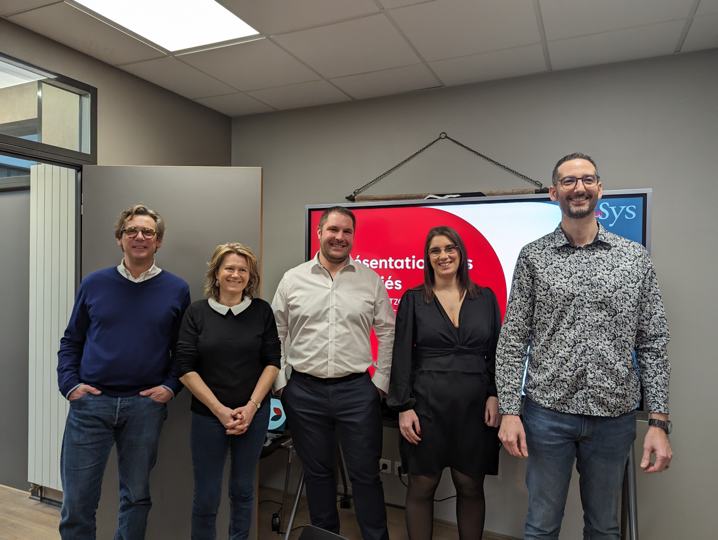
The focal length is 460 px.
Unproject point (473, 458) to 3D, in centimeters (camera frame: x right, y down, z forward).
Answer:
(46, 76, 185)

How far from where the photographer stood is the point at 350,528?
2703 millimetres

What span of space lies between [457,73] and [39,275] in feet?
9.62

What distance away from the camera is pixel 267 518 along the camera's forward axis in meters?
2.85

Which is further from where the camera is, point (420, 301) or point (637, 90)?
point (637, 90)

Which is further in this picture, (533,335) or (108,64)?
(108,64)

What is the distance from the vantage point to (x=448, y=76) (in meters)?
2.79

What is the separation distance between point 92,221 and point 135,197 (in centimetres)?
27

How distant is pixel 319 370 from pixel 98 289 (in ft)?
3.36

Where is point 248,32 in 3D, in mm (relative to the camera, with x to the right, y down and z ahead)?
(-564, -1209, 2332)

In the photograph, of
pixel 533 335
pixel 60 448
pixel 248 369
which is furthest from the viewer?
pixel 60 448

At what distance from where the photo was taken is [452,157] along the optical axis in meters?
2.99

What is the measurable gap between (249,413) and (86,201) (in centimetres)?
149

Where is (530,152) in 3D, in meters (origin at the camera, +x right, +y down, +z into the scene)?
(1.05, -0.72, 2.79)

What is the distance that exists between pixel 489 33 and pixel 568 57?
0.55m

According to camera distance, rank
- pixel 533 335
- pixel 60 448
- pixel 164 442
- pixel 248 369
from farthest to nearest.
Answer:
pixel 60 448
pixel 164 442
pixel 248 369
pixel 533 335

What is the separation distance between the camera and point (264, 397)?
1.99 metres

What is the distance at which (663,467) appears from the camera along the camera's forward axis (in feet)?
4.95

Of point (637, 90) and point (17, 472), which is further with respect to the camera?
point (17, 472)

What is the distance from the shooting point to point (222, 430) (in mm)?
1941

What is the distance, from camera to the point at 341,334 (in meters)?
2.05

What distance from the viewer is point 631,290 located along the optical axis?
4.98ft

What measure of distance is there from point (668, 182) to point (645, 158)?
0.59 feet
